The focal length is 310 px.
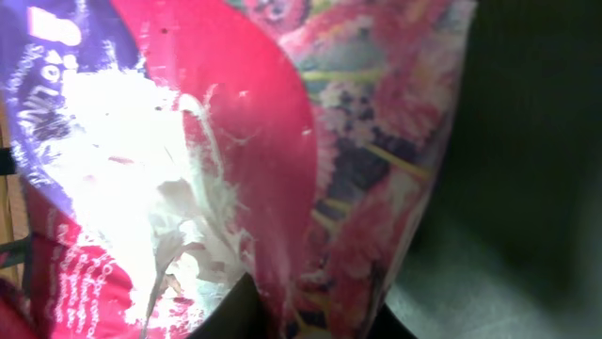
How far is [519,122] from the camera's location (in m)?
0.084

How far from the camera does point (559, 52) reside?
7.8cm

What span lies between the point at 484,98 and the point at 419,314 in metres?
0.073

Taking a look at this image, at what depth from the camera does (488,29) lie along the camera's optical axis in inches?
3.29

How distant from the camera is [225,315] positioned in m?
0.061

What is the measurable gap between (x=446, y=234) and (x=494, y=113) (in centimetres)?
3.9

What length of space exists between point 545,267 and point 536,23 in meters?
0.067

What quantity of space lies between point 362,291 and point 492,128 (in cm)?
6.1

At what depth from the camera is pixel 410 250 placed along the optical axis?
0.102 meters

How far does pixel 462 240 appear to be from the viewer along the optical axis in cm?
9.4

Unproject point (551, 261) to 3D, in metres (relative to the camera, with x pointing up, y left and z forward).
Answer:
(-0.026, -0.070, 0.085)

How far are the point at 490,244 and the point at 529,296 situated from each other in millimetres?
18

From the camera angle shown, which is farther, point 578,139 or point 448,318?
point 448,318

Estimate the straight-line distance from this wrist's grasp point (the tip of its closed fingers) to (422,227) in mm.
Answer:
43

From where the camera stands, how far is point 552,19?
7.8 cm

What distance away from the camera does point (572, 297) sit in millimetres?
84

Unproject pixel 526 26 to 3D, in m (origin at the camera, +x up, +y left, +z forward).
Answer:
(0.038, -0.059, 0.080)

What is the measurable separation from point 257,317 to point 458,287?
2.60 inches

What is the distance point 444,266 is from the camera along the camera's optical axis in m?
0.098

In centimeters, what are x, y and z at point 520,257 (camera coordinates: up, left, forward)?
(-2.5, -6.3, 8.8)

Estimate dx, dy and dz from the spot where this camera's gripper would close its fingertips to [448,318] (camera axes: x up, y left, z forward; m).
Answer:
(-0.015, -0.048, 0.004)
